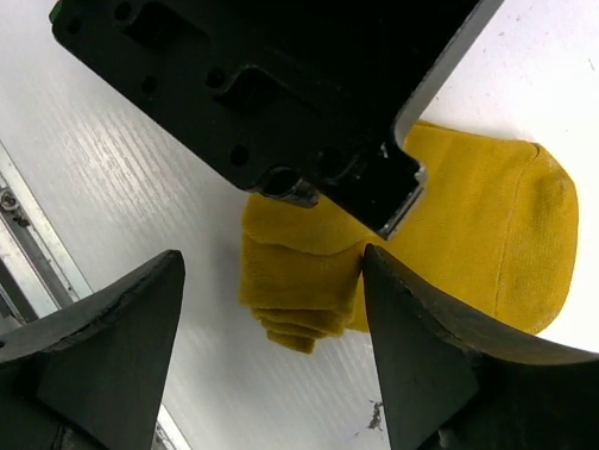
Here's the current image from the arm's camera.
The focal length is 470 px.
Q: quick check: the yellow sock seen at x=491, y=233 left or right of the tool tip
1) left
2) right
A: 2)
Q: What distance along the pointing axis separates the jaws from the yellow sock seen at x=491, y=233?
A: 1.9 cm.
